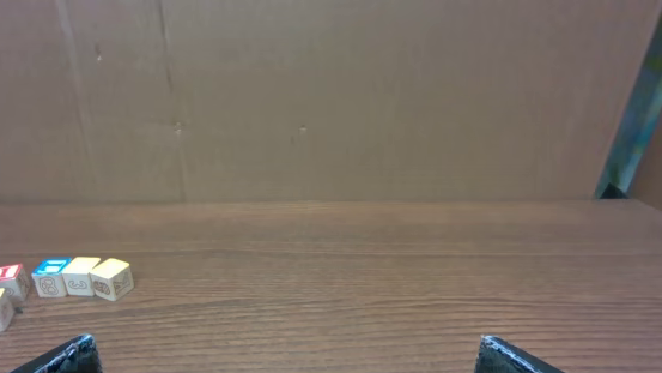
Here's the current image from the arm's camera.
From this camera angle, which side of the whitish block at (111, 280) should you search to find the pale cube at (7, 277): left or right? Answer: Left
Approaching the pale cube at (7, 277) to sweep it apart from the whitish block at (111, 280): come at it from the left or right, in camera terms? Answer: Right
